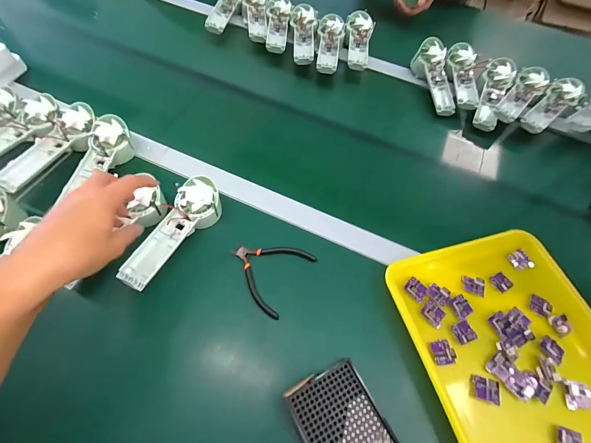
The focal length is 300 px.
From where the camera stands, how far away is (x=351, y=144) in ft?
1.727

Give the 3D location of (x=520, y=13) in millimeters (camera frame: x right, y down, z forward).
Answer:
(1254, -1157, 1692)

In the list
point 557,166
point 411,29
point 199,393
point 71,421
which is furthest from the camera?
point 411,29

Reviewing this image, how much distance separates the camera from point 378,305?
0.457 m

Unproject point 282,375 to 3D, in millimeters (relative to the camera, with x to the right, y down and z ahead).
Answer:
(-21, 250, 491)

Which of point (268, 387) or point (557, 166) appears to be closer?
point (268, 387)

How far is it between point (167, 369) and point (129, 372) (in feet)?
0.168

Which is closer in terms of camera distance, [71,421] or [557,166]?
[71,421]

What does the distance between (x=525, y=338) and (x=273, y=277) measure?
0.365 meters

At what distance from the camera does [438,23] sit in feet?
2.748

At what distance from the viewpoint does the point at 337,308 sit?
49.6 cm

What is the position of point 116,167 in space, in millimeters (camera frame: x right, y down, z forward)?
(-295, -88, 502)

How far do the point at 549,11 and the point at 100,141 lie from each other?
7.764 feet

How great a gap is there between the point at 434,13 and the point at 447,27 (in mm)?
57

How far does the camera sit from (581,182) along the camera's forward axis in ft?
2.078

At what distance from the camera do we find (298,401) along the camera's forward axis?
34.6 centimetres

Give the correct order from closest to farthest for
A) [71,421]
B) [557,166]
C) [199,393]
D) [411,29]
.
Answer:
[71,421] → [199,393] → [557,166] → [411,29]

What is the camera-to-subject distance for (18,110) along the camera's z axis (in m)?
0.495

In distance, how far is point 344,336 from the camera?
0.481 metres

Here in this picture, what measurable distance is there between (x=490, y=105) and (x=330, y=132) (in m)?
0.340

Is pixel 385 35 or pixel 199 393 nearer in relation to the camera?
pixel 199 393

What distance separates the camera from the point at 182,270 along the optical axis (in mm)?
485

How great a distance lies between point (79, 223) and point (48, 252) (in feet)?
0.111
